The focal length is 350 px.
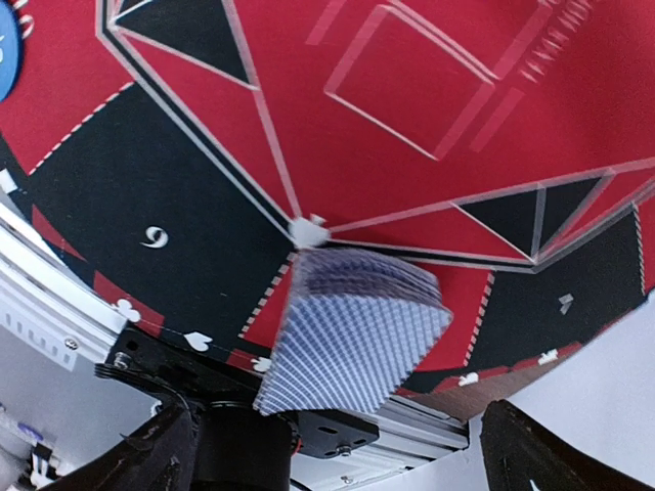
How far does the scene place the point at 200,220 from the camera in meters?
0.133

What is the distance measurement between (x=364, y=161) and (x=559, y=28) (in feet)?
0.293

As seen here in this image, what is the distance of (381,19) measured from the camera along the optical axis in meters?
0.092

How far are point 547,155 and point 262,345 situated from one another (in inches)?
6.42

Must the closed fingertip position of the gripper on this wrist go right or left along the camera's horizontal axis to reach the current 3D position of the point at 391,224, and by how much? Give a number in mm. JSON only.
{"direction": "right", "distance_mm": 22}

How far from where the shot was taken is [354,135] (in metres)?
0.115

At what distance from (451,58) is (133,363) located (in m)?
0.230

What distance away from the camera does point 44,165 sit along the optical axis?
114mm

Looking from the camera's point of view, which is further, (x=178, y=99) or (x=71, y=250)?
(x=71, y=250)

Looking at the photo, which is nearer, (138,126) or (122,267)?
(138,126)

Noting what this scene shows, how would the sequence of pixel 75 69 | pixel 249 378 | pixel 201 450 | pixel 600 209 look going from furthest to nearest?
1. pixel 249 378
2. pixel 201 450
3. pixel 600 209
4. pixel 75 69

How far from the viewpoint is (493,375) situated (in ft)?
0.679

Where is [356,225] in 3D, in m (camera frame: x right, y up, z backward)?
(0.010, 0.007, -0.135)

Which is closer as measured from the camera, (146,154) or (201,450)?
(146,154)

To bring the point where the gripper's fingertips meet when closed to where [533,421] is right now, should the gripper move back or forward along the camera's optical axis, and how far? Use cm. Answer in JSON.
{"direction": "back", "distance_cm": 1.9}

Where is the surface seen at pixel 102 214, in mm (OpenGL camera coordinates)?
(-100, 13, -129)

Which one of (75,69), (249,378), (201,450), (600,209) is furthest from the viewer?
(249,378)

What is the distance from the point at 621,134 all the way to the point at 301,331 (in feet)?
0.520

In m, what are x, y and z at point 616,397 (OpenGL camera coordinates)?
(0.215, -0.117, -0.183)

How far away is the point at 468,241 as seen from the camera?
141mm

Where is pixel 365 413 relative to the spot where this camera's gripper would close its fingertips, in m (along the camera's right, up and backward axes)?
(0.023, -0.071, -0.142)

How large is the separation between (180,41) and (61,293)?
6.24 inches

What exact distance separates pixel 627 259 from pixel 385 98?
170 mm

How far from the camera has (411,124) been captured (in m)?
0.112

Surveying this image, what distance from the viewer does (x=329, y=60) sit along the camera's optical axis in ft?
0.327

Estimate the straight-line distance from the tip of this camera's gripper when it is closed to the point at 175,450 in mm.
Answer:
48

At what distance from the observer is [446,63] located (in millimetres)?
99
